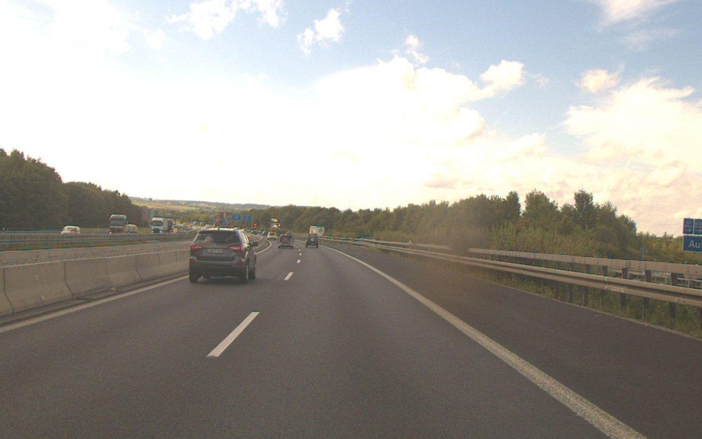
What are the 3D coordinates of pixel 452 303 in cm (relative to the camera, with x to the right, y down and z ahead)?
(245, 192, 1886)

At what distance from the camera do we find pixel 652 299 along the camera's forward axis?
17.6 m

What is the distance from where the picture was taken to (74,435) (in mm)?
5990

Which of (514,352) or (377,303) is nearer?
(514,352)

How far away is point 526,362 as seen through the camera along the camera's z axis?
9.92 meters

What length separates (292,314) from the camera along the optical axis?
15602 mm

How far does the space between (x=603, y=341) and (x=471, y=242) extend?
26.0 meters

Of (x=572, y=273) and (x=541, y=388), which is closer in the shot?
(x=541, y=388)

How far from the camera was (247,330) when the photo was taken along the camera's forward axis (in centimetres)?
1303

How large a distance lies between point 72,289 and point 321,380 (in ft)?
39.0

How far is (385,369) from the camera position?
932cm

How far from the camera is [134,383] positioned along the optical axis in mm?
8290

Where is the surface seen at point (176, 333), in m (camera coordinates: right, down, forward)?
(-2.78, 1.73, 12.57)

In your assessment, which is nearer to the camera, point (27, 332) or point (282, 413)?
point (282, 413)

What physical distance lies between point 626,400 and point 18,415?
557 centimetres

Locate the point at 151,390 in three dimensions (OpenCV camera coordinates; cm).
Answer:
(-198, 162, 781)

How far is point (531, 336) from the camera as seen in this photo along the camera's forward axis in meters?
12.5

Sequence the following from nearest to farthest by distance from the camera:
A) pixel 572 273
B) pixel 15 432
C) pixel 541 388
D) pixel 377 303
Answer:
pixel 15 432
pixel 541 388
pixel 377 303
pixel 572 273

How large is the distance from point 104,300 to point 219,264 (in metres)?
5.32

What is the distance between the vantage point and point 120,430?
6230mm

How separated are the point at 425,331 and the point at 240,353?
12.8ft

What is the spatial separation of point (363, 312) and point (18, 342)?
708 centimetres

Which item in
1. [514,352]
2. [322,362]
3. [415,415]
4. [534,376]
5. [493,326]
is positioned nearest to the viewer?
[415,415]
